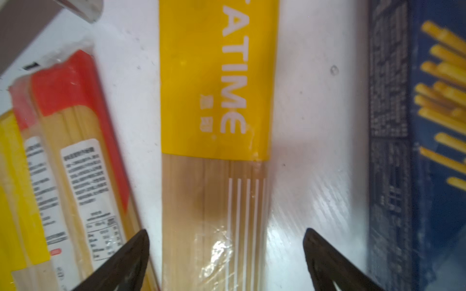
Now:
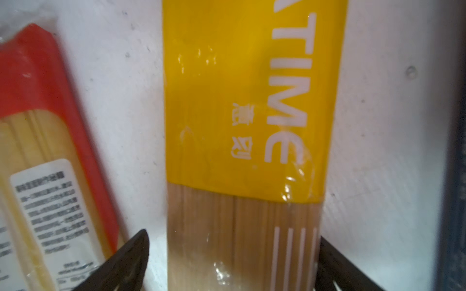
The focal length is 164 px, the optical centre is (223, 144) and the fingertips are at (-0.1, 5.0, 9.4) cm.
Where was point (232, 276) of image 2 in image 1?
[203, 219]
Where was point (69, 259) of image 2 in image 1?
[94, 209]
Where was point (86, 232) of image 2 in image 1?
[106, 190]
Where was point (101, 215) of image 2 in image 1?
[117, 180]
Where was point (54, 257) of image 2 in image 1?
[85, 208]
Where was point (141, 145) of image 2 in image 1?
[146, 131]
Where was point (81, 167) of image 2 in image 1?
[105, 145]
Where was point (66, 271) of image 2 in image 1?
[92, 218]
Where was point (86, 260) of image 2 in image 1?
[105, 210]
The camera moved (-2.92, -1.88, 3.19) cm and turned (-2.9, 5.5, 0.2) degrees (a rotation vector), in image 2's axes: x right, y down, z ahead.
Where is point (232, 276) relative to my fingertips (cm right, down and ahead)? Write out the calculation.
In image 1: (203, 219)
Lens distortion: small
With the camera's turn undone = (203, 219) rotated by (2.9, -5.5, -0.2) degrees = (188, 210)
Parallax in y = 210 − 276 = -66 px
Pixels from centre = 210 − 144 = 66 px
Depth = (focal length × move down − pixels from centre × move ahead) / parallax = (164 × (-1.88) − 66 × 3.19) / (-66) = (-308.32 − 210.54) / (-66) = -518.86 / (-66) = 7.9 cm
Right of the camera ≈ 0.5 cm
Down from the camera ≈ 6.0 cm
From the fingertips = (right, down, depth) − fingertips = (0.5, 6.0, 7.9) − (-0.1, 5.0, 9.4) = (0.6, 1.0, -1.5) cm
Is that point where the fingertips would close? yes
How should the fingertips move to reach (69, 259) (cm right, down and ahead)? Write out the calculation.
In image 1: (94, 209)
Lens distortion: small
With the camera's turn undone = (94, 209) rotated by (2.9, -5.5, -0.2) degrees = (70, 205)
Parallax in y = 205 − 259 = -54 px
Pixels from centre = 205 − 144 = 61 px
Depth = (focal length × move down − pixels from centre × move ahead) / parallax = (164 × (-1.88) − 61 × 3.19) / (-54) = (-308.32 − 194.59) / (-54) = -502.91 / (-54) = 9.3 cm
Right of the camera ≈ -8.8 cm
Down from the camera ≈ 6.2 cm
From the fingertips = (right, down, depth) − fingertips = (-8.8, 6.2, 9.3) − (-0.1, 5.0, 9.4) = (-8.7, 1.2, -0.1) cm
Is that point where the fingertips would close? no
